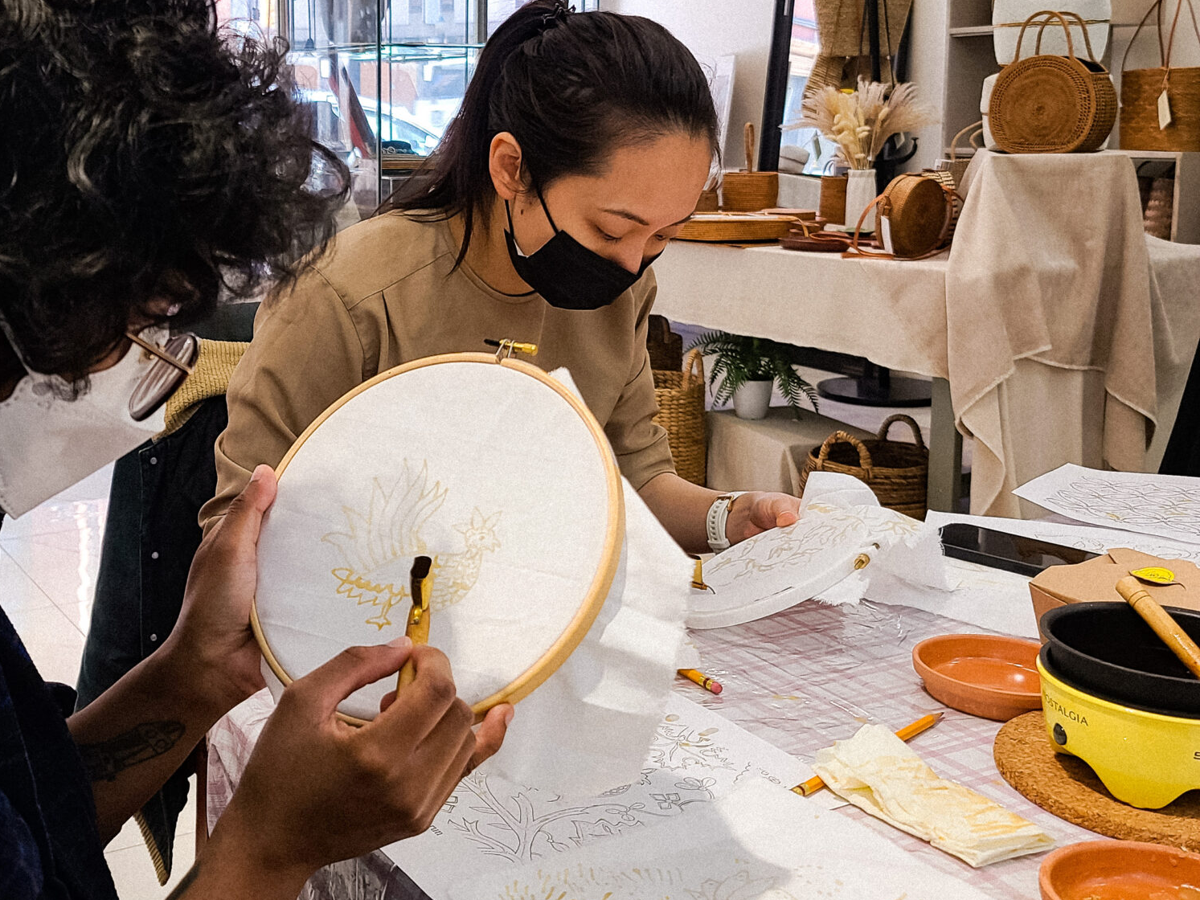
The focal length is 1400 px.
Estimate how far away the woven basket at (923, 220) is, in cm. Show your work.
Edge pixels: (874, 202), (960, 202)
Real size ~ 18.9 cm
Size in the image = 960 - 874 = 86 px
Distance from the camera = focal length * real size / size in the image = 1400 * 18.9 / 86 = 307.7 cm
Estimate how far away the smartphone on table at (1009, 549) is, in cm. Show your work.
Edge pixels: (940, 530), (1081, 562)
Real size ~ 16.6 cm
Size in the image = sqrt((1081 - 940)**2 + (562 - 530)**2) = 145 px
Distance from the camera = focal length * real size / size in the image = 1400 * 16.6 / 145 = 160.3 cm
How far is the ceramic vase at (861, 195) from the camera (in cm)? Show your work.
Edge pixels: (856, 168), (853, 232)
Real size ~ 15.4 cm
Size in the image = sqrt((856 - 853)**2 + (232 - 168)**2) = 64 px
Distance from the camera = focal length * real size / size in the image = 1400 * 15.4 / 64 = 336.9 cm
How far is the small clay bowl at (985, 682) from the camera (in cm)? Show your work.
Edge pixels: (914, 669), (1037, 669)
Real size ~ 10.9 cm
Size in the image = 1037 - 914 = 123 px
Distance from the camera = focal length * real size / size in the image = 1400 * 10.9 / 123 = 124.1 cm
